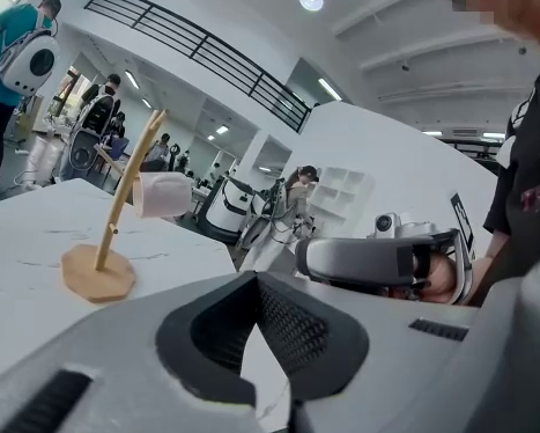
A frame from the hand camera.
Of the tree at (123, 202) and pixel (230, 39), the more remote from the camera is pixel (230, 39).
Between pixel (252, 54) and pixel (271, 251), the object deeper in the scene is pixel (252, 54).
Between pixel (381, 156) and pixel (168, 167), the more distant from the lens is pixel (168, 167).
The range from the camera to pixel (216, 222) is 2.7 m.
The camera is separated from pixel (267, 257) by 1.9 m.
